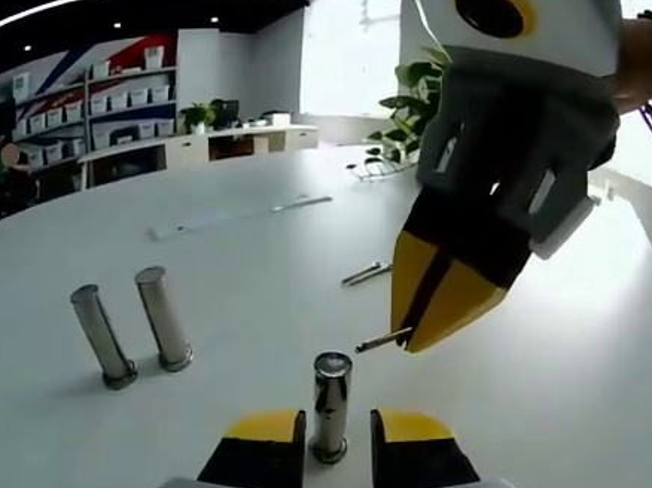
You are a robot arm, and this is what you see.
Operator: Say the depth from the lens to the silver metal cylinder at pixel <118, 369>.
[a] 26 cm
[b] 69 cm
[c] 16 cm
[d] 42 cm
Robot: c
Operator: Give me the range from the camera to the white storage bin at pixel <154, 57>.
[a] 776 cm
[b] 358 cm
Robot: b
